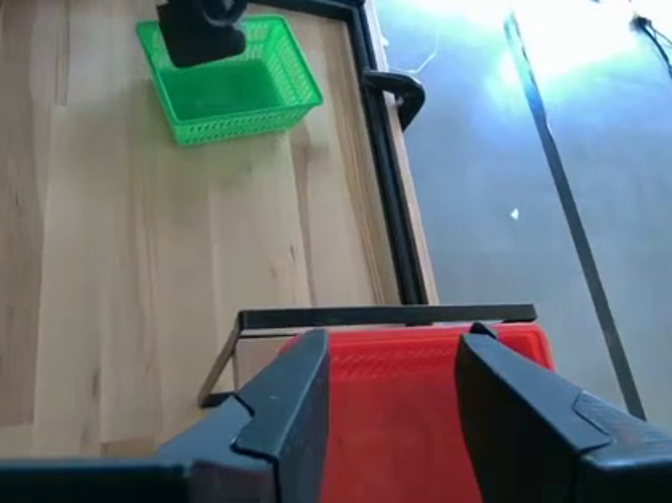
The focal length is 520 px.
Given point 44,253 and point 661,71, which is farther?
point 661,71

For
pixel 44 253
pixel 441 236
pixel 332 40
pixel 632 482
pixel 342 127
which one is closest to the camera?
pixel 632 482

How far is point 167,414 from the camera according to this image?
16.29 inches

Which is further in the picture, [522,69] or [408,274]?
[522,69]

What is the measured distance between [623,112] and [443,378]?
2.670 m

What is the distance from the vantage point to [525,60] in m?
2.379

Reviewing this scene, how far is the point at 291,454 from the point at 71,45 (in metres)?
0.560

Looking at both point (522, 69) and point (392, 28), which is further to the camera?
point (522, 69)

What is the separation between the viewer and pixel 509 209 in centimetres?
194.1

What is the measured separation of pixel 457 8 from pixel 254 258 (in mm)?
2246

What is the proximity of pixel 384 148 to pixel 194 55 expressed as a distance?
24.2cm

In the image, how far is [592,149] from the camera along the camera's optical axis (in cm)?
228.7

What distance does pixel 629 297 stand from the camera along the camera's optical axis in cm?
199.4

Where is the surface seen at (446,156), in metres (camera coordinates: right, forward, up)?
(0.411, 1.928, 0.353)

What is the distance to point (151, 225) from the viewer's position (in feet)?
1.539

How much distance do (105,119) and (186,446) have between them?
1.639ft

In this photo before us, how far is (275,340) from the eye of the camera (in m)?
0.313

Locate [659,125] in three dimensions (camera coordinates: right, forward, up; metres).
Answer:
(1.621, 2.565, 0.630)

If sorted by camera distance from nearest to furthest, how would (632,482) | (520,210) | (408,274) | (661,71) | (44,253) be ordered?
(632,482) → (44,253) → (408,274) → (520,210) → (661,71)

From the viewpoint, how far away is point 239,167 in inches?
20.79

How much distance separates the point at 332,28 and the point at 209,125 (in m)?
0.260

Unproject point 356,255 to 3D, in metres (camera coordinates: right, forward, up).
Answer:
(0.022, 0.541, -0.004)

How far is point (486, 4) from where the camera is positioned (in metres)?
2.451
